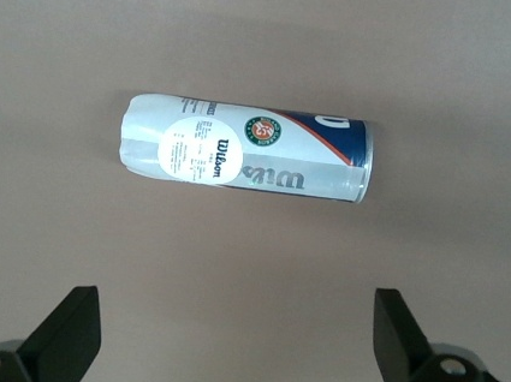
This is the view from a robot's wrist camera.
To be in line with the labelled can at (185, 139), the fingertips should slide 5.6 centimetres to the left.
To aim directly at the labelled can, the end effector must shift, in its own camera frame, up.
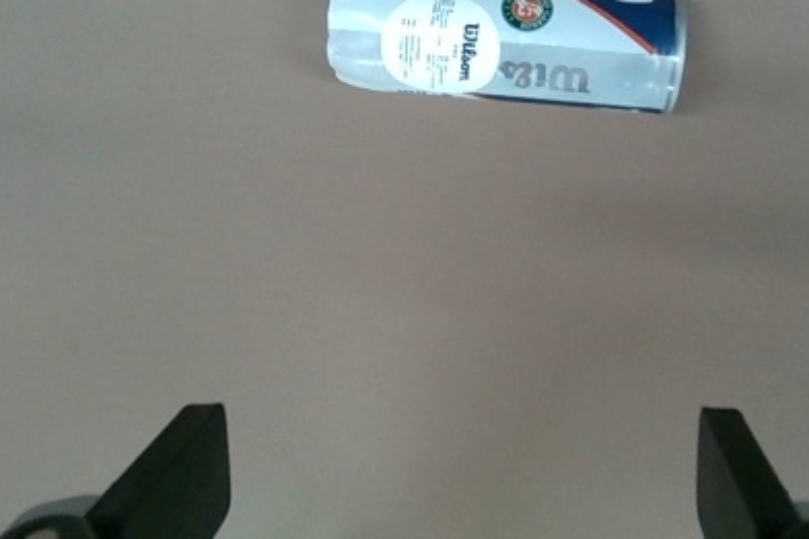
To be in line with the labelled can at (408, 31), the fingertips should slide 5.1 centimetres to the left.
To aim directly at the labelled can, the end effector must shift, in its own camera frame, up.
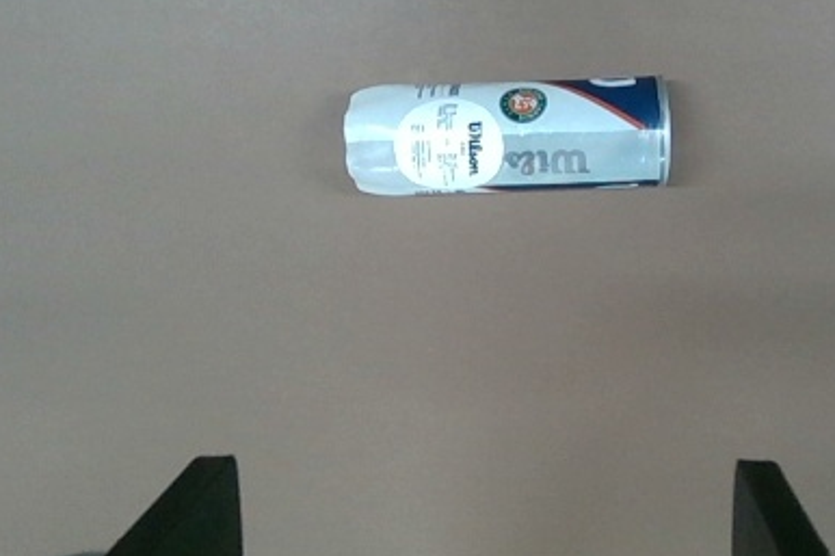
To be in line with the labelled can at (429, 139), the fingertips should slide 6.1 centimetres to the left.
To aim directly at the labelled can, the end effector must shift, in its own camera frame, up.
